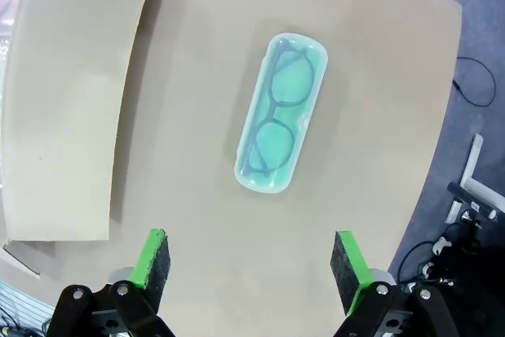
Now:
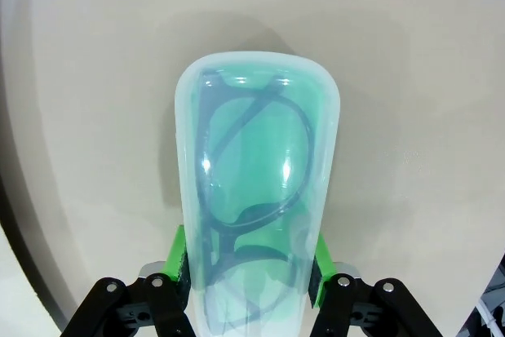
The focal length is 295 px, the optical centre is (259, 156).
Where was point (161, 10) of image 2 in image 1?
[267, 4]
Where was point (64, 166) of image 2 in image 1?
[183, 59]
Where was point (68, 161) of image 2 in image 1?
[187, 58]
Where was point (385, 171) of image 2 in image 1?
[344, 102]
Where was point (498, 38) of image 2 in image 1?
[409, 53]
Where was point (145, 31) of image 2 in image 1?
[257, 10]
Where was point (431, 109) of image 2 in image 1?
[369, 77]
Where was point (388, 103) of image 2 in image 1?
[350, 69]
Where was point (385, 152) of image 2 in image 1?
[345, 91]
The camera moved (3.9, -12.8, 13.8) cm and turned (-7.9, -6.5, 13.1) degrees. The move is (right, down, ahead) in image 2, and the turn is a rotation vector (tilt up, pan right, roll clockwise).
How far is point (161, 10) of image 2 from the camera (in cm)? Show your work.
Match in image 1: (267, 4)
Lens distortion: too large to triangulate
Estimated depth ~ 10.9 cm
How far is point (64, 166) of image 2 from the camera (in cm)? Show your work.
Match in image 1: (183, 59)
Lens distortion: too large to triangulate
Estimated depth ~ 14.4 cm
